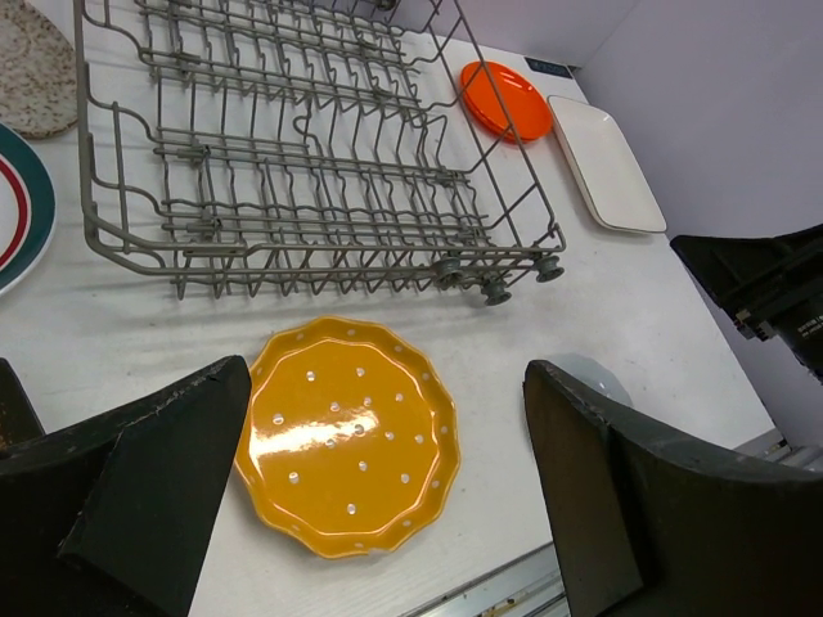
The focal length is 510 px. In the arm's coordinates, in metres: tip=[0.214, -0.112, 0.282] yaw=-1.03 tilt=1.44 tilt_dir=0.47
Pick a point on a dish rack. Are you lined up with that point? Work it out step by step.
Dish rack: pixel (287, 147)
Where the gripper would land if it went straight down: (223, 509)
Error right in the picture ≈ -0.001 m
Error up in the picture ≈ 0.362 m
Picture right, in the arm's axes = (cos(yaw), sin(yaw)) = (cos(-1.03), sin(-1.03)) = (0.515, -0.857)
Picture up, in the arm's axes = (-sin(yaw), cos(yaw)) = (0.857, 0.515)
Move = error right × picture right + error up × picture up = -0.001 × (0.515, -0.857) + 0.362 × (0.857, 0.515) = (0.310, 0.187) m
Goal = tip + move = (0.214, -0.112) + (0.310, 0.187) = (0.524, 0.075) m
Distance to move = √(0.310² + 0.187²) = 0.362 m
Lined up (within 0.02 m)? 0.362 ≥ 0.02, so no
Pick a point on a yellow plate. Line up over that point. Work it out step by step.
Yellow plate: pixel (347, 459)
Where the gripper would land if it went straight down: (223, 509)
Error right in the picture ≈ 0.089 m
Error up in the picture ≈ 0.045 m
Picture right, in the arm's axes = (cos(yaw), sin(yaw)) = (cos(-1.03), sin(-1.03)) = (0.515, -0.857)
Picture up, in the arm's axes = (-sin(yaw), cos(yaw)) = (0.857, 0.515)
Move = error right × picture right + error up × picture up = 0.089 × (0.515, -0.857) + 0.045 × (0.857, 0.515) = (0.084, -0.053) m
Goal = tip + move = (0.214, -0.112) + (0.084, -0.053) = (0.298, -0.165) m
Distance to move = √(0.084² + (-0.053)²) = 0.099 m
Lined up before moving (within 0.02 m)? 0.099 ≥ 0.02, so no
